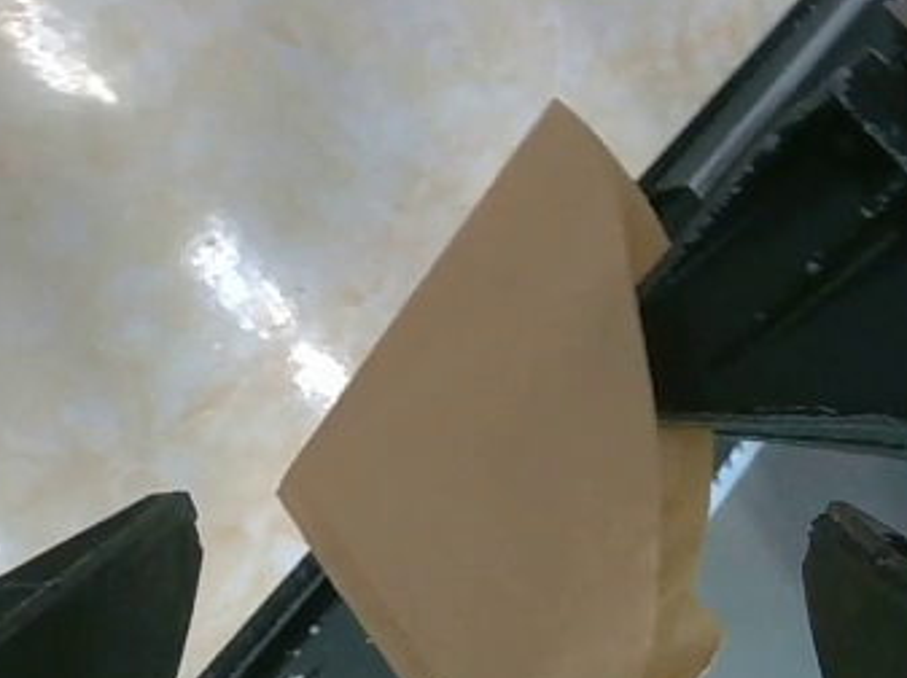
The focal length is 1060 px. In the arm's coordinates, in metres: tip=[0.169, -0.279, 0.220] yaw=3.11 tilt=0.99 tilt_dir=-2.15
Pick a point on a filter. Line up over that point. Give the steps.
Filter: at (491, 525)
Where the gripper would land: (66, 420)
Gap right in the picture ≈ 0.033 m
Gap up in the picture ≈ -0.010 m
Picture right, in the arm's axes = (cos(yaw), sin(yaw)) = (cos(3.11), sin(3.11)) = (-1.000, 0.032)
Picture up, in the arm's axes = (-sin(yaw), cos(yaw)) = (-0.032, -1.000)
Move = gap right × picture right + gap up × picture up = 0.033 × (-1.000, 0.032) + (-0.010) × (-0.032, -1.000) = (-0.033, 0.011) m
New position = tip + move = (0.169, -0.279) + (-0.033, 0.011) = (0.136, -0.268) m
Distance to move = √((-0.033)² + 0.011²) = 0.035 m
Lined up before moving (within 0.02 m)? 0.035 ≥ 0.02, so no
